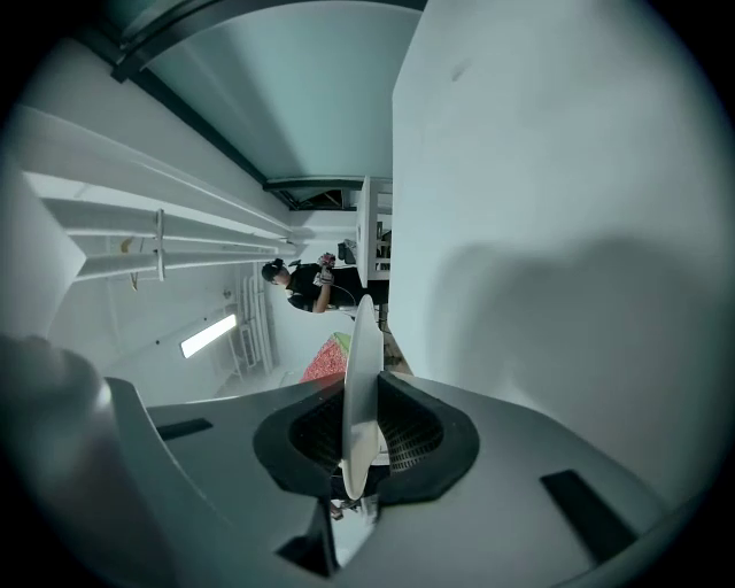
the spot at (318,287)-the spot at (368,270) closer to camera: the spot at (368,270)
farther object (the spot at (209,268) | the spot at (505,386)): the spot at (209,268)
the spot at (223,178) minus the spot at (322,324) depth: -2.8 m
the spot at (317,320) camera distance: 3.7 m
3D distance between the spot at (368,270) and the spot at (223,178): 1.2 m
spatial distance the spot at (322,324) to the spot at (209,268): 2.4 m
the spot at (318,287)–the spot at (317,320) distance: 2.4 m
